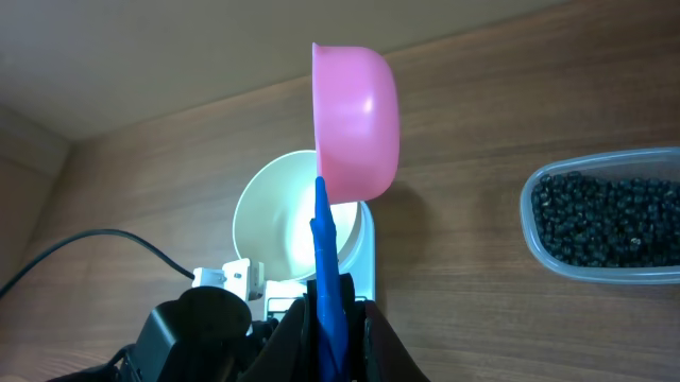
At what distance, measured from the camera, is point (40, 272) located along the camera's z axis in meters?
0.73

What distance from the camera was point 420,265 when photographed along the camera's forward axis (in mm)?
426

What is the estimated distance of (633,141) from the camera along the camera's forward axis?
38.9cm

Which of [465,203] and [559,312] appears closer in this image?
[559,312]

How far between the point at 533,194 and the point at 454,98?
0.22 m

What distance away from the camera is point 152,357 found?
0.23m

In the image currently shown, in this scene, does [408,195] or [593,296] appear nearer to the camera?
[593,296]

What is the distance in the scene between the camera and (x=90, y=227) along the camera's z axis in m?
0.73

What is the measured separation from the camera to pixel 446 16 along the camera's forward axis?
0.53 m

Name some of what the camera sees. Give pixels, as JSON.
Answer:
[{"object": "pink scoop", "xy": [356, 106]}, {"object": "clear tub", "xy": [553, 263]}]

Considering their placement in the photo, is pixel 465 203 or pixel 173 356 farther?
pixel 465 203

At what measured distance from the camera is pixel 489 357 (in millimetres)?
359

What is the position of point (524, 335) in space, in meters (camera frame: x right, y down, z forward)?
(0.196, 0.151, 0.355)

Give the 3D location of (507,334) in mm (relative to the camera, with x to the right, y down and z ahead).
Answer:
(181, 153, 361)

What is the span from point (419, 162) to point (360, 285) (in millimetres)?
189

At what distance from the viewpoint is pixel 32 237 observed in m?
0.80

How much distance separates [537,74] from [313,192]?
34.7 centimetres

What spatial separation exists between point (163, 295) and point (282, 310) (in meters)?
0.25
